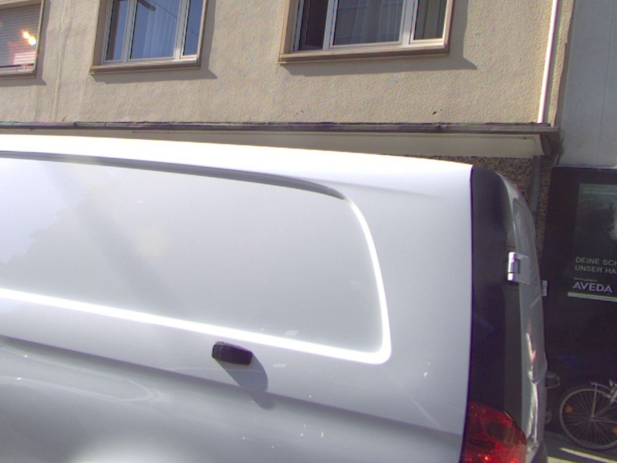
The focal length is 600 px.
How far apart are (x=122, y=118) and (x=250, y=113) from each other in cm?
246

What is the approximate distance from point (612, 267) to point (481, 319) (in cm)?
597

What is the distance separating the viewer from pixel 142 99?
381 inches

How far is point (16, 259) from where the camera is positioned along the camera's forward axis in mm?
2173

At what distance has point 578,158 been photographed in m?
7.15

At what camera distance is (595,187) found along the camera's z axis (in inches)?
278

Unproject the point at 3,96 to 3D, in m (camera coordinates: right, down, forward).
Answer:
(-5.90, -2.51, 11.05)

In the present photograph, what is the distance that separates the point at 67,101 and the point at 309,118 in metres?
4.74

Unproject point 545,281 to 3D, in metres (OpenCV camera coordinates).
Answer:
(0.59, 0.13, 1.65)

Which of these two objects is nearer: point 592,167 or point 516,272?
point 516,272

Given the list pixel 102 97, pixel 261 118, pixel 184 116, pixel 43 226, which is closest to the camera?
pixel 43 226

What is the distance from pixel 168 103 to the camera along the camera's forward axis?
31.1ft

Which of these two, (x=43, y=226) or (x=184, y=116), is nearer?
(x=43, y=226)

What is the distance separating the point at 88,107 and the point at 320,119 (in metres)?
4.36

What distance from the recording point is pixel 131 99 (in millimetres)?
9773

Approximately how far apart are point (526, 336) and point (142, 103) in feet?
29.4

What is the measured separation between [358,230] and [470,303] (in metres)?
0.32

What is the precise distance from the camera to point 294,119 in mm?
8555

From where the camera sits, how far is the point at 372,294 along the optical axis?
5.33 feet

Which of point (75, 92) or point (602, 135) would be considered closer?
point (602, 135)

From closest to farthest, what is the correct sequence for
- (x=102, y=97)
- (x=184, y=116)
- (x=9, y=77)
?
(x=184, y=116), (x=102, y=97), (x=9, y=77)

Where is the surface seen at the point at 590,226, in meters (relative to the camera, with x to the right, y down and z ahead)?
(2.98, -0.04, 7.01)

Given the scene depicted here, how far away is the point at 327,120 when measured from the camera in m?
8.36
